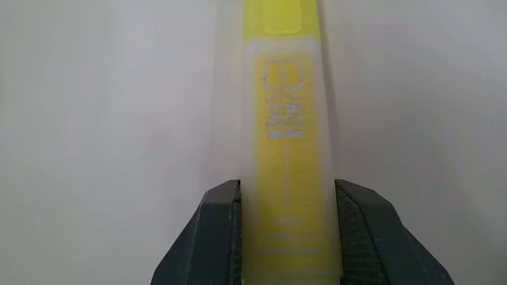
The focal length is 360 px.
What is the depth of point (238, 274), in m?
0.069
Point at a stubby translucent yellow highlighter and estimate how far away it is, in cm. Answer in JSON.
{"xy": [292, 252], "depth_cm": 8.0}
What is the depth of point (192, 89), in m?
0.126
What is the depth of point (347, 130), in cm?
11.3
